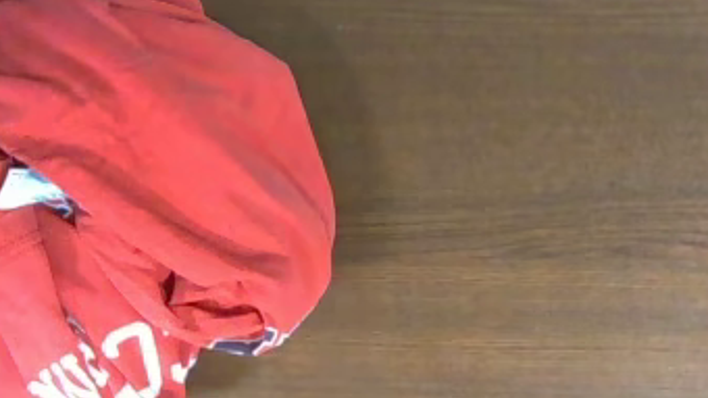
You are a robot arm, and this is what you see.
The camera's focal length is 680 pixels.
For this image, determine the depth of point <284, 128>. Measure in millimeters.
The camera is 461 millimeters from point <284, 128>.
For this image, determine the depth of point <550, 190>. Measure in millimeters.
The camera is 478 millimeters from point <550, 190>.
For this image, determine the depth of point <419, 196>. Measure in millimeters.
The camera is 484 millimeters from point <419, 196>.
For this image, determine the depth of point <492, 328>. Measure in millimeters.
The camera is 462 millimeters from point <492, 328>.
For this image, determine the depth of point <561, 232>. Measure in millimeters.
The camera is 472 millimeters from point <561, 232>.
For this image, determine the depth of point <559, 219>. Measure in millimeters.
The camera is 474 millimeters from point <559, 219>.
